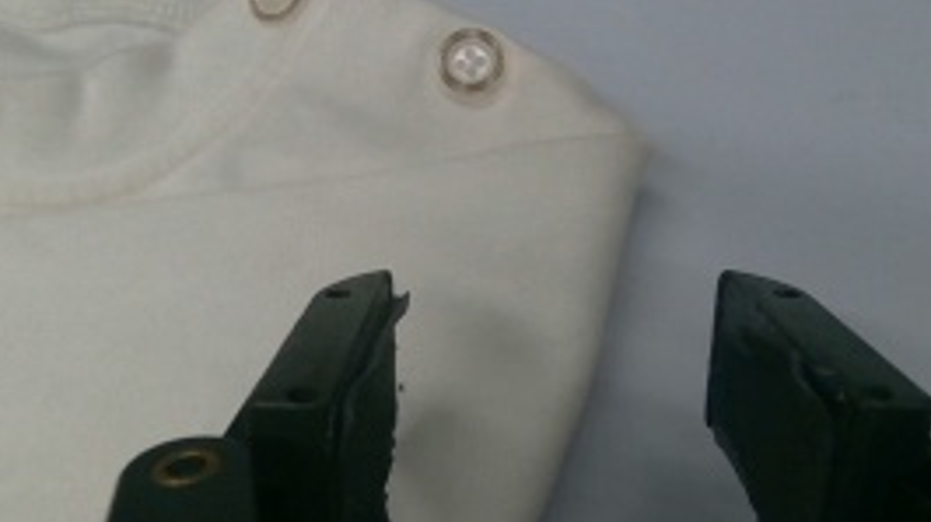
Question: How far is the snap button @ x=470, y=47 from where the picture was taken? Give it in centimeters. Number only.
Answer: 14.0

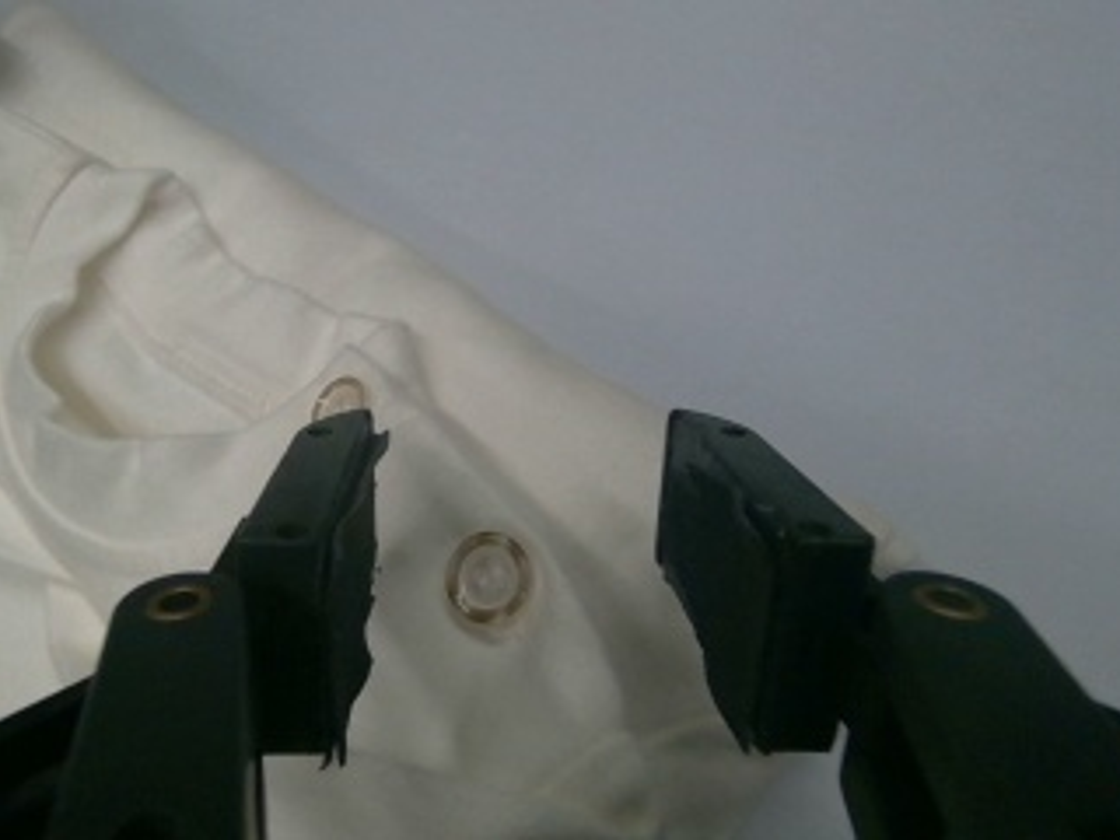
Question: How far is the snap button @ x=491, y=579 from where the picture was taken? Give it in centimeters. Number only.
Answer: 11.7

